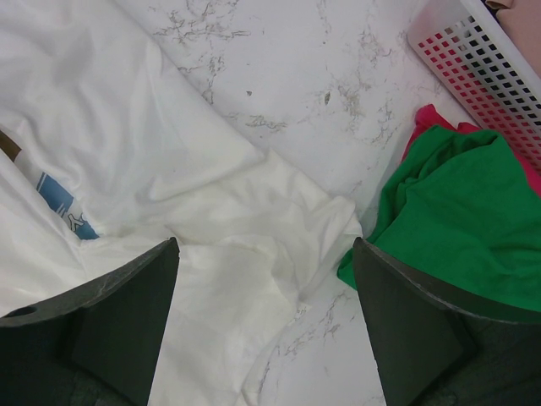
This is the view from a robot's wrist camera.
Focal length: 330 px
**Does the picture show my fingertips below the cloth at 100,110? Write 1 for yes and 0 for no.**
1.

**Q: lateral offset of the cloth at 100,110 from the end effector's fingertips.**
To be in line with the cloth at 100,110, the fingertips should slide 13.1 centimetres to the left.

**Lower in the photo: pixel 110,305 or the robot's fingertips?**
Pixel 110,305 is lower in the photo.

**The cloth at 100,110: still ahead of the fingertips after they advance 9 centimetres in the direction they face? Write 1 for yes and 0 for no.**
1

